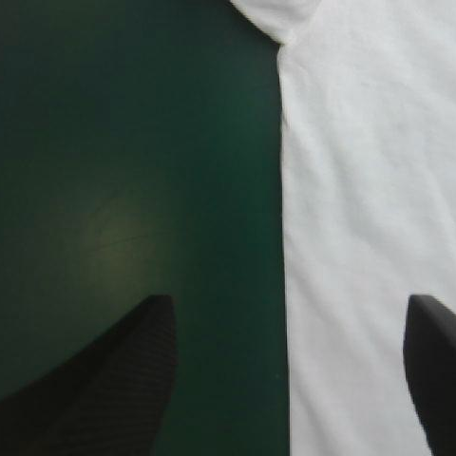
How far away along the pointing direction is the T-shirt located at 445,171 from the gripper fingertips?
Close to 104 millimetres.

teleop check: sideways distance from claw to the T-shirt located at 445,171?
Should be 70 millimetres right.

